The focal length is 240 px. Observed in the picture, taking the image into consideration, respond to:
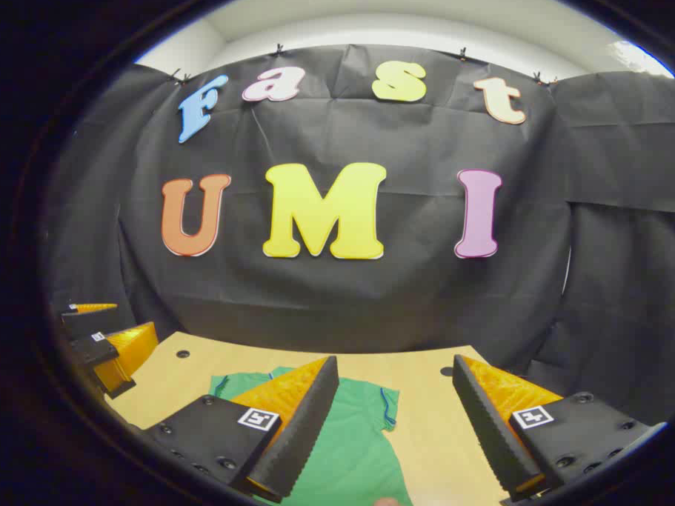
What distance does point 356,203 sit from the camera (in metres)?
0.646

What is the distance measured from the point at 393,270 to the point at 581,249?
2.230 ft

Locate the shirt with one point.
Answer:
(347, 452)

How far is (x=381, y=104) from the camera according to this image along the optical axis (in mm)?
611

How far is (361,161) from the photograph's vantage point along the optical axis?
0.636 metres

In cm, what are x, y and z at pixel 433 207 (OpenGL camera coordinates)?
(26.5, 15.0, -61.9)

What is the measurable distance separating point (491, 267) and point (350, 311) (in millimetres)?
464

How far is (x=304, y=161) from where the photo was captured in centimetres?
65.6

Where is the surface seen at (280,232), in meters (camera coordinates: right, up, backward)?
(-0.169, 0.065, -0.680)

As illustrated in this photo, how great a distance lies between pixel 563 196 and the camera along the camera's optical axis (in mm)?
535

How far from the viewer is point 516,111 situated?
1.731 ft

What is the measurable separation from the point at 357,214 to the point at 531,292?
0.654 metres

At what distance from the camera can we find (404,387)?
50.8cm

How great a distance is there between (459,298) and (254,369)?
67.9 centimetres

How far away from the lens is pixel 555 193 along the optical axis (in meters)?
0.543

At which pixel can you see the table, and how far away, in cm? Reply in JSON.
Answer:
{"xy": [428, 430], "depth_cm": 33.3}
